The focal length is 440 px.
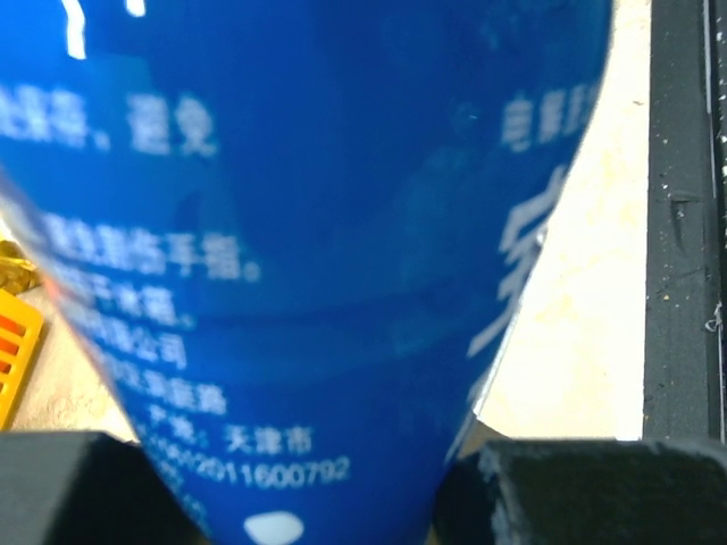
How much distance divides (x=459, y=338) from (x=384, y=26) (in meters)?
0.04

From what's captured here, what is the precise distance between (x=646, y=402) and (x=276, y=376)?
237 millimetres

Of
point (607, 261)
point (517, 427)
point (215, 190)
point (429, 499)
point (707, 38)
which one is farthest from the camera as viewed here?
point (707, 38)

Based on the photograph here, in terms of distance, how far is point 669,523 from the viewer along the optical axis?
0.123ft

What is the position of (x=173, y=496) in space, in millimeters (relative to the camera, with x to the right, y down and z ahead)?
(-29, 32, 64)

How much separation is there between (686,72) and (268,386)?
1.215 feet

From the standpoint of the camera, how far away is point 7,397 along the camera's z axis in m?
0.32

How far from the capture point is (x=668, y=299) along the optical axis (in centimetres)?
24.1

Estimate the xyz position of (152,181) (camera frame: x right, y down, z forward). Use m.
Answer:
(-0.020, -0.009, 0.040)

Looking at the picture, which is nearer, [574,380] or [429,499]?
[429,499]

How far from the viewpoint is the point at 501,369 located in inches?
9.76

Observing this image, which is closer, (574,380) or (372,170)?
(372,170)

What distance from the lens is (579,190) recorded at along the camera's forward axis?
0.927ft

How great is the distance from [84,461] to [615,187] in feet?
1.00

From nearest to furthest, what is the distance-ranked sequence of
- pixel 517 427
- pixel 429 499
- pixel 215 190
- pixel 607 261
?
pixel 215 190 < pixel 429 499 < pixel 517 427 < pixel 607 261

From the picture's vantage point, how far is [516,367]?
246 millimetres

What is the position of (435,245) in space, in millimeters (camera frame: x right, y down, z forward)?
(7, -3, 46)

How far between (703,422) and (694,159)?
0.524ft

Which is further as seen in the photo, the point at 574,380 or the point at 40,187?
the point at 574,380

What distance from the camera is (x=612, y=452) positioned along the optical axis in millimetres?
42

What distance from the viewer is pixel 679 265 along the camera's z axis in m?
0.25

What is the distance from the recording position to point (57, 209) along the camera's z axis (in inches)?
1.71
